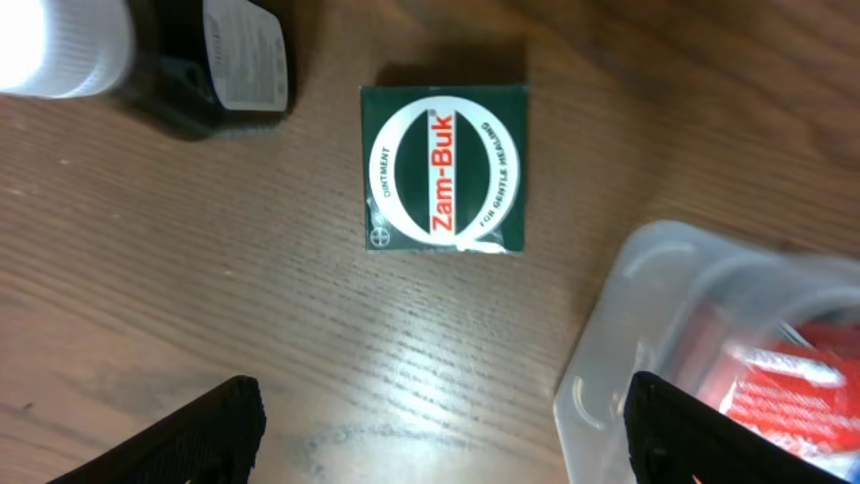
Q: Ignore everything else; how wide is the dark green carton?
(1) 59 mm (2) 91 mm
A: 1
